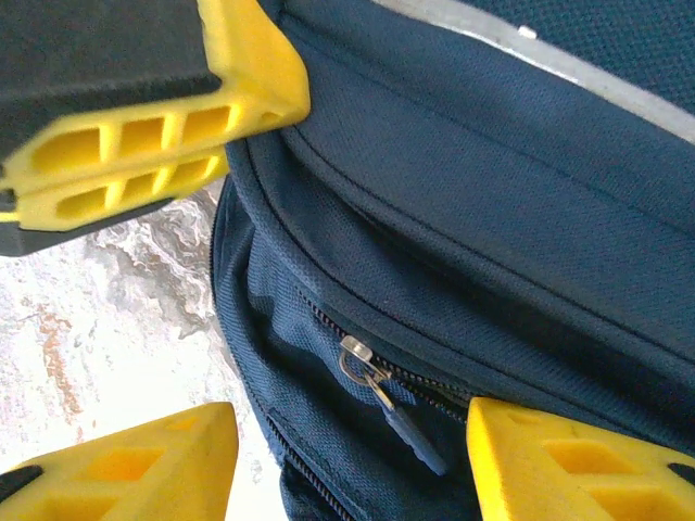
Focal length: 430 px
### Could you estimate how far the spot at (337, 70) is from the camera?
10.4 cm

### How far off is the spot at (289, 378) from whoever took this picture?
11.6 cm

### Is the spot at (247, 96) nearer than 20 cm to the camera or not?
Yes

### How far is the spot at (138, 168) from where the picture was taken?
8.3 cm

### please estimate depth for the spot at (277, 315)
11.8 cm

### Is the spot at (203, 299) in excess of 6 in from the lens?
Yes

